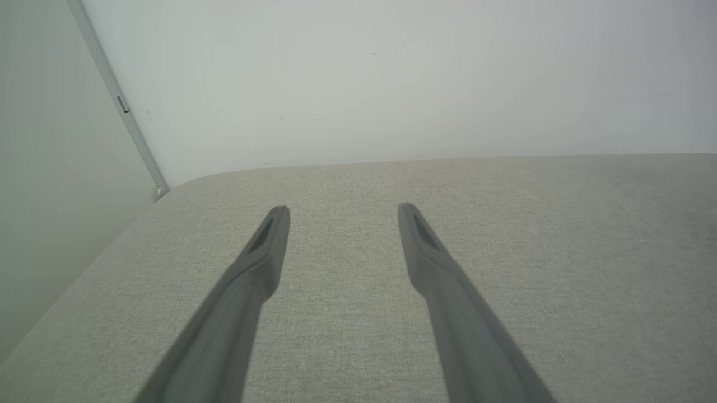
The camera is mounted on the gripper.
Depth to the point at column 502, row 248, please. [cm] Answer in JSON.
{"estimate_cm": 28.0}

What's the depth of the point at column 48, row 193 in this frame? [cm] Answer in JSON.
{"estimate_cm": 44.5}

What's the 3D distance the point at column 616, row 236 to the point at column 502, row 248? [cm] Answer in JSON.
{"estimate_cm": 12.9}

